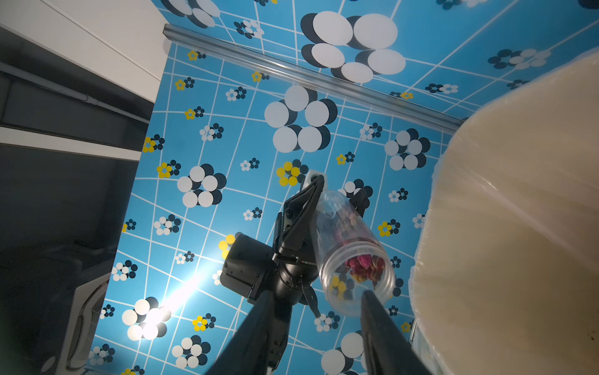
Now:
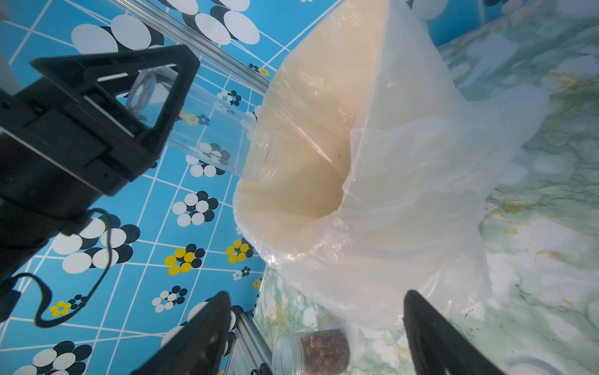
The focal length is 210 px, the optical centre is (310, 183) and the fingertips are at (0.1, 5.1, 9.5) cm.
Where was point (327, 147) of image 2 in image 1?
[562, 226]
